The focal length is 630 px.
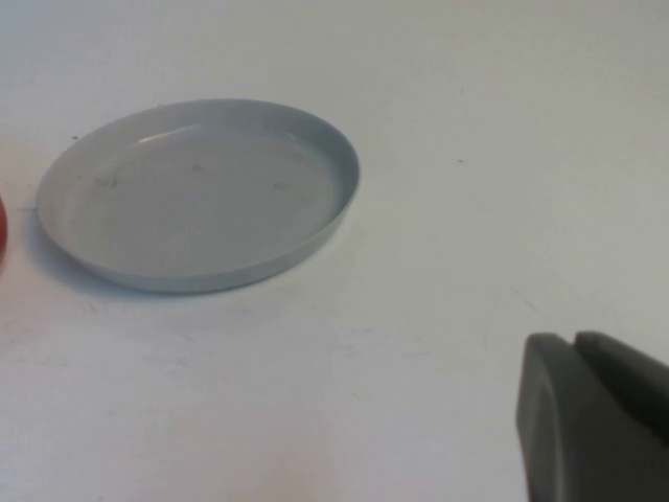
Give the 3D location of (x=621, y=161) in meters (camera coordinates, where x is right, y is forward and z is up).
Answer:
(0.191, 0.424, 0.068)

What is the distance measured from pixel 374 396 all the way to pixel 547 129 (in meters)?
0.269

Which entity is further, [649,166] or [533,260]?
[649,166]

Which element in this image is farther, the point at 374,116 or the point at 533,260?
the point at 374,116

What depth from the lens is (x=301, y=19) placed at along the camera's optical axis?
0.612 metres

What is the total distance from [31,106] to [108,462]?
13.01 inches

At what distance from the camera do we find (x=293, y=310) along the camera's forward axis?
1.068 feet

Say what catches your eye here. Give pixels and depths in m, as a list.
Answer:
- grey plate [200, 194]: 0.398 m

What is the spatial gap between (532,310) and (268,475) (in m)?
0.157

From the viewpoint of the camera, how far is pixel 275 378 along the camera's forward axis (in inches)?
11.56

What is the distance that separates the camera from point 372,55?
55.0cm

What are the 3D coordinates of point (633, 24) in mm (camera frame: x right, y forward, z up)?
(282, 598, 225)

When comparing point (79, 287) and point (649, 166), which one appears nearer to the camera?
point (79, 287)

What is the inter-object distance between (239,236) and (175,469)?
0.146 m

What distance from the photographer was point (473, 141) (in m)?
0.446

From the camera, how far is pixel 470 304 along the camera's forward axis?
1.075 feet

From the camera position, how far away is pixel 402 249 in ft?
1.181

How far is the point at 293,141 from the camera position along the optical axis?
1.450 feet
